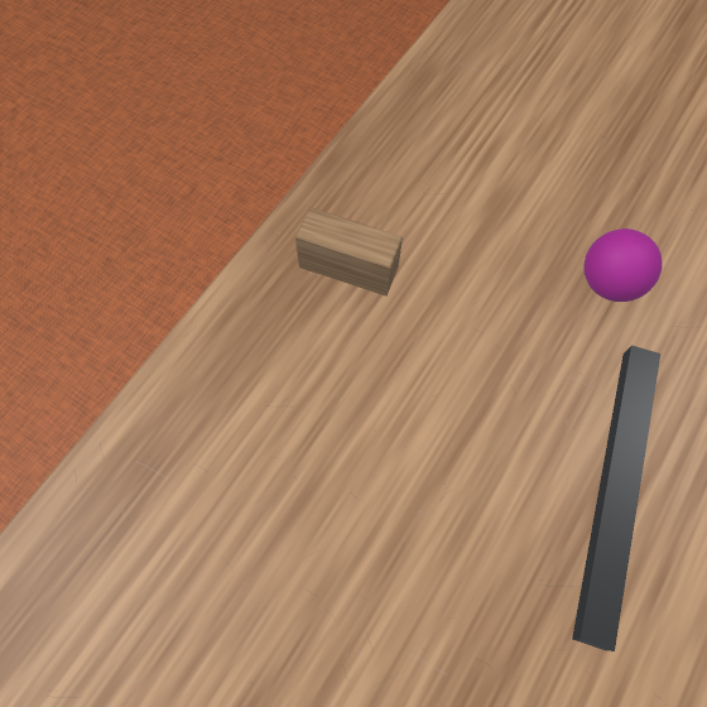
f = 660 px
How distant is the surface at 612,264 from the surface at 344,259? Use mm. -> 141 mm
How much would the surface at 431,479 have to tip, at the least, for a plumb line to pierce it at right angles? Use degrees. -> 0 degrees
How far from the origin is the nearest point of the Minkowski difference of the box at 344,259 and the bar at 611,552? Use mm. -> 133 mm
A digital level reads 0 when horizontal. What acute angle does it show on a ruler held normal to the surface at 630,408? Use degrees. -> 90 degrees
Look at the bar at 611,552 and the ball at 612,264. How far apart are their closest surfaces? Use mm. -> 25 mm
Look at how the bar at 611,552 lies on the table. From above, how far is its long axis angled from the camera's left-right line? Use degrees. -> 72 degrees
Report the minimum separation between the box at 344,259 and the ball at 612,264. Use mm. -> 102 mm
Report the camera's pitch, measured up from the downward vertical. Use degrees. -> 23 degrees
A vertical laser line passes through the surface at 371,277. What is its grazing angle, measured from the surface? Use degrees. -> 0 degrees
